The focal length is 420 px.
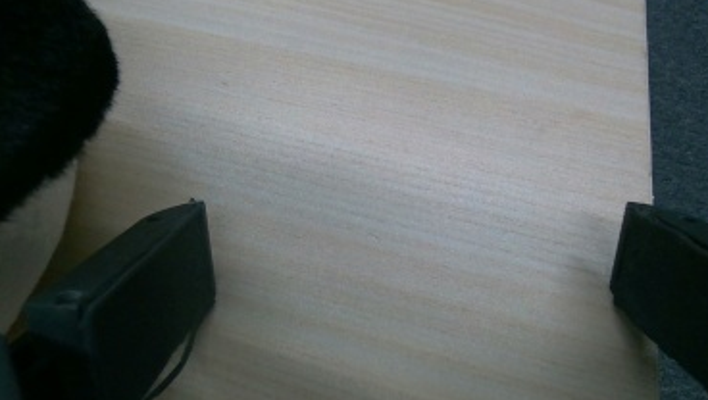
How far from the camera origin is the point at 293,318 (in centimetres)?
9.8

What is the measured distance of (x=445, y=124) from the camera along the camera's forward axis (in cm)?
11.7

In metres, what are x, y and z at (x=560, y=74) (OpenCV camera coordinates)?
(0.063, -0.039, 0.123)

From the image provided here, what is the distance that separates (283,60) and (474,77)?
0.194 feet

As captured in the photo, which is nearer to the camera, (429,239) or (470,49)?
(429,239)

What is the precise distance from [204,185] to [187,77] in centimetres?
3.9

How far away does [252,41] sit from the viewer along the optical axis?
134 millimetres

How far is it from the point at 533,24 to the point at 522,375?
4.24 inches

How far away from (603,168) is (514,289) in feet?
0.14

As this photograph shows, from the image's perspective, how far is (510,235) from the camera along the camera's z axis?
103 mm

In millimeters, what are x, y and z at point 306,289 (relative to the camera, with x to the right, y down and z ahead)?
(-11, 21, 100)

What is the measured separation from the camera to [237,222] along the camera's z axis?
0.11 m

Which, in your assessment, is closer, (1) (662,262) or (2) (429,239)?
(1) (662,262)

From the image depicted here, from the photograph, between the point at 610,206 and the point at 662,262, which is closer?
the point at 662,262

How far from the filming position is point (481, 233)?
0.10 m

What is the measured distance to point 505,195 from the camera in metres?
0.11

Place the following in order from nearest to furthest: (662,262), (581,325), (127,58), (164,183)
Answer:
(662,262) < (581,325) < (164,183) < (127,58)

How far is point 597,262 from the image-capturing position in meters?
0.10

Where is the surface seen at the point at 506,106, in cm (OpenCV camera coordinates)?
(4.5, -2.7, 11.9)

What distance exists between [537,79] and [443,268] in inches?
2.63

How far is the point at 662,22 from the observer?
96.7 centimetres

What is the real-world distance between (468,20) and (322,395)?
11.9 cm

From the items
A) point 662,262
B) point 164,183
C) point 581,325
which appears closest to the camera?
point 662,262
